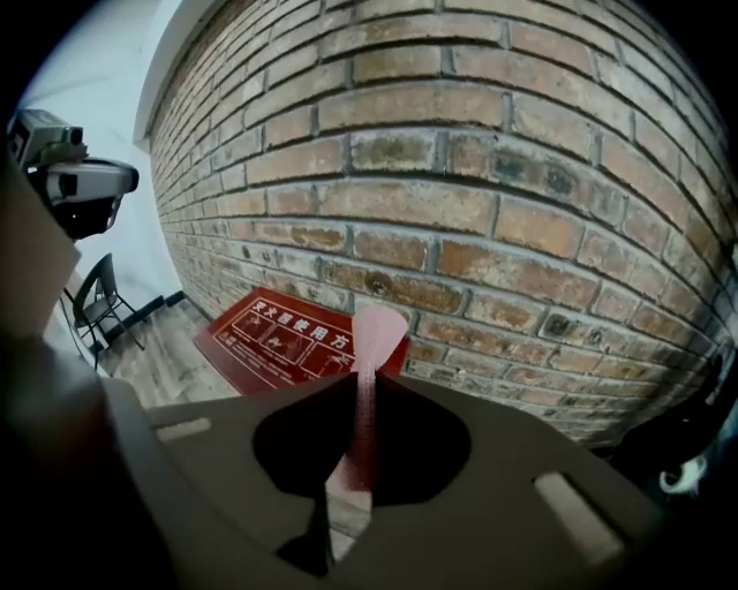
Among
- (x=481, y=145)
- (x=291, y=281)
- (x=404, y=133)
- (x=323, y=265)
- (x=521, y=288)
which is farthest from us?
(x=291, y=281)

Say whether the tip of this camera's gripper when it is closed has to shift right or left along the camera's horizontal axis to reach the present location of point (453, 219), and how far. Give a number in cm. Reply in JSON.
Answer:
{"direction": "right", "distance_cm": 10.6}

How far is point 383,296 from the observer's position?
27.7 cm

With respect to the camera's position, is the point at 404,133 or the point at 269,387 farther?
the point at 269,387

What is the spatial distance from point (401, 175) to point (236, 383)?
34.6cm

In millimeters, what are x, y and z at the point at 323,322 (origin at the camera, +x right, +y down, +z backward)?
(-78, 57, -288)

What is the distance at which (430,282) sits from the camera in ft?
0.762

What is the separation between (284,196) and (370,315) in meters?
0.268

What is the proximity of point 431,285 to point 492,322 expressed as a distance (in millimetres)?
107

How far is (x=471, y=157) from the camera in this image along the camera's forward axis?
14.3 centimetres

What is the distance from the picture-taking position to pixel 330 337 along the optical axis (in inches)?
10.34

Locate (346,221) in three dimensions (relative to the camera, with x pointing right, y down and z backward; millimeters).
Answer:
(-33, -97, -240)

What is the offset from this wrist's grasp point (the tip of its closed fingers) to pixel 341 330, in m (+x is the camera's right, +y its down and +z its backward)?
(-0.037, 0.014, -0.168)

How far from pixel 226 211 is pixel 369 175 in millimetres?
398

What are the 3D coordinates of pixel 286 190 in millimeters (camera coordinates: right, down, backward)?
(-139, -166, -254)

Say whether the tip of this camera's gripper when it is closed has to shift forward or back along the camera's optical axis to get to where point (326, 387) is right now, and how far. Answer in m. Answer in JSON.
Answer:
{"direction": "back", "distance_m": 0.028}

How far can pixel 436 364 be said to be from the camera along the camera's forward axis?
30.0cm

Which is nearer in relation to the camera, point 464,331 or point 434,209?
point 434,209

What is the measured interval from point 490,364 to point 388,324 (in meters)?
0.256

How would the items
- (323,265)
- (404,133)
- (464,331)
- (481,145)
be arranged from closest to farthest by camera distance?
(481,145)
(404,133)
(464,331)
(323,265)

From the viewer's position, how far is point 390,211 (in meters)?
0.209

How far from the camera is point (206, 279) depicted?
2.095 feet

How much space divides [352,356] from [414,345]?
12.2 centimetres

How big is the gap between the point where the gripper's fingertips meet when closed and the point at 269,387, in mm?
168

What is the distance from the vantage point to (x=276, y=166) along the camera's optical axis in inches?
9.39

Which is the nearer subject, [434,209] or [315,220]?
[434,209]

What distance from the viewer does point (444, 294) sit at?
0.231 m
